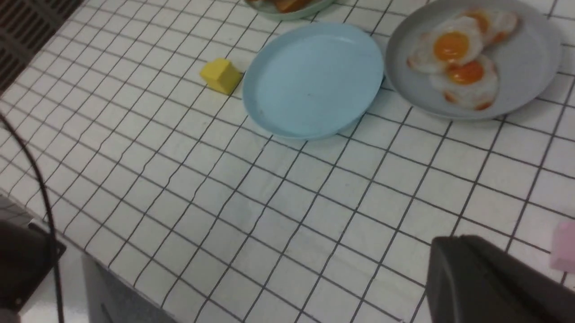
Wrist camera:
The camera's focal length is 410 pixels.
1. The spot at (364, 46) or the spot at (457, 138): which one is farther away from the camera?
The spot at (364, 46)
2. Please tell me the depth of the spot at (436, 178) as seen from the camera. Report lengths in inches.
17.0 inches
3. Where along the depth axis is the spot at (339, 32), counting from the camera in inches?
21.7 inches
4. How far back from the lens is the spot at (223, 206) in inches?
19.3 inches
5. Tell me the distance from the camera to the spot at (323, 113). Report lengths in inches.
20.0 inches
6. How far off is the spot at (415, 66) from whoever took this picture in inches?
19.6 inches
